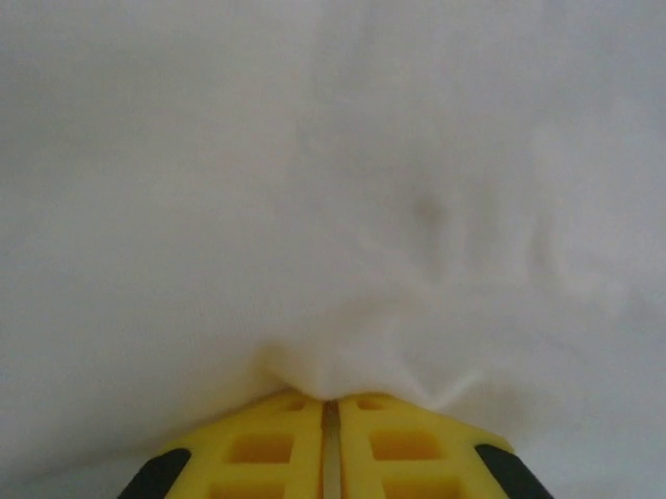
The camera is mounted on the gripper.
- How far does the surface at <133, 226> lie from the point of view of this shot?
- 8.0 centimetres
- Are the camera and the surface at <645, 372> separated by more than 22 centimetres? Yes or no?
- No
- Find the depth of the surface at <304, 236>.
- 9.2 centimetres
